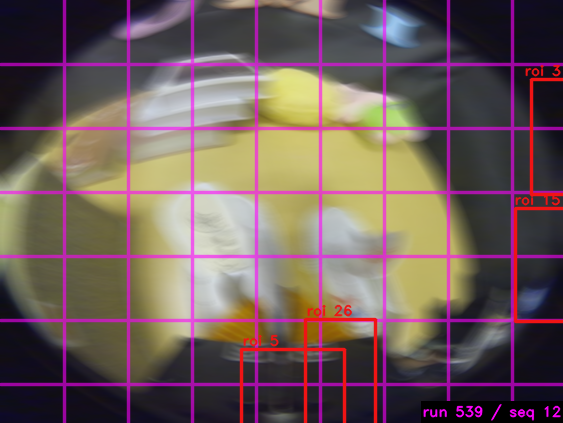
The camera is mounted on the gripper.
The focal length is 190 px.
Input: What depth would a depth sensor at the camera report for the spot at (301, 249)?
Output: 242 mm.
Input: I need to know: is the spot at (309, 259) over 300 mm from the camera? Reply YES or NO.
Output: NO.
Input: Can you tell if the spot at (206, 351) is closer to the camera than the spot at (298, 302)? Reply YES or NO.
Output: YES.
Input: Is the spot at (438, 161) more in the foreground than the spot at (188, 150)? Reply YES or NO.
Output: NO.
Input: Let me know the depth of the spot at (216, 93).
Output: 209 mm.
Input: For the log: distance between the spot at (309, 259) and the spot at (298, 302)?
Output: 97 mm.
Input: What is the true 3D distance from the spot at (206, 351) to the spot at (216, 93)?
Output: 305 mm.
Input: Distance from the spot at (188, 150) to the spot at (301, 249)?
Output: 241 mm.
